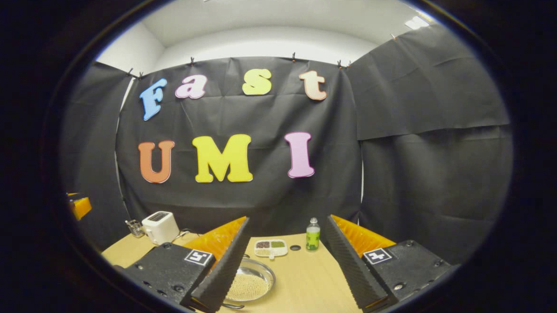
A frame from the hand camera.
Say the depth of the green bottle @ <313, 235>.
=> Roughly 0.574 meters.
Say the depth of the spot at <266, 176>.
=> Roughly 0.965 meters.
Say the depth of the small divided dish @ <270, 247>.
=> Roughly 0.637 meters.
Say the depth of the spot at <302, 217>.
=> Roughly 0.987 meters.
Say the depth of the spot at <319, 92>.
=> Roughly 1.037 meters.
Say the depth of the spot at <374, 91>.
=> Roughly 0.794 meters.
